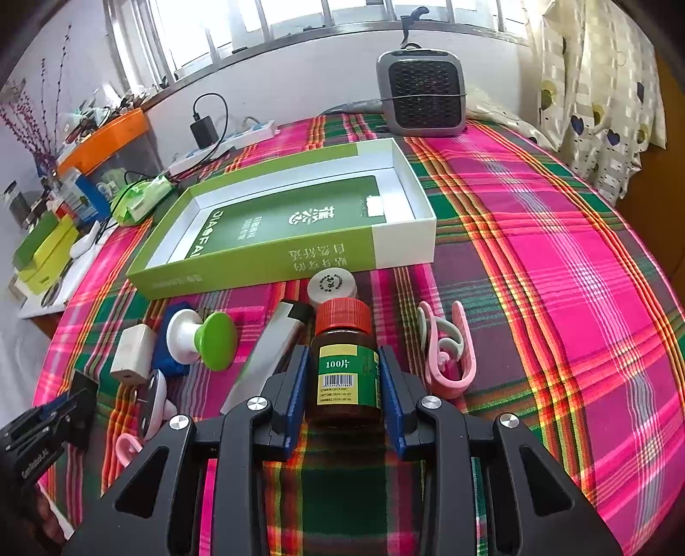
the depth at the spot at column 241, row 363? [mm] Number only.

138

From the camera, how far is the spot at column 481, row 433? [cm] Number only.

6.3

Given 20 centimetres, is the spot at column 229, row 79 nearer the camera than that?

No.

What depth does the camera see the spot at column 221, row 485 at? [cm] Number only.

4.3

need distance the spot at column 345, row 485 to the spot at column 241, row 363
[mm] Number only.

87

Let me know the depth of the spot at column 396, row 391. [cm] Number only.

8.1

